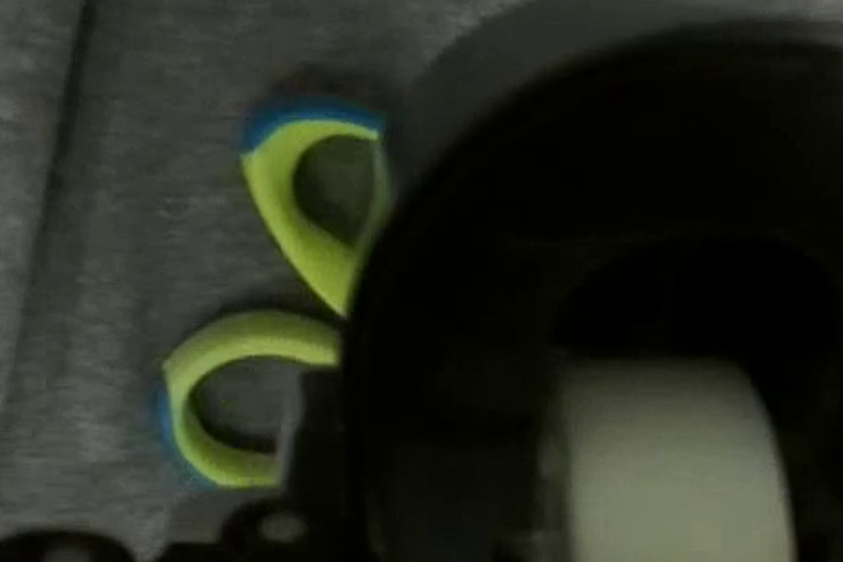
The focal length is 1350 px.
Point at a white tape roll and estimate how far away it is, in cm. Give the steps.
Location: (667, 542)
Endpoints: (551, 555), (794, 555)
Apparent span = 794 - 551 = 243 px
True span ≈ 2.2 cm
Depth = focal length · true span / apparent span = 1350 · 2.2 / 243 = 12.2 cm
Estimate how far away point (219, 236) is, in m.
0.263
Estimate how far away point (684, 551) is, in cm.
12.6
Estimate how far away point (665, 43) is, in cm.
11.0
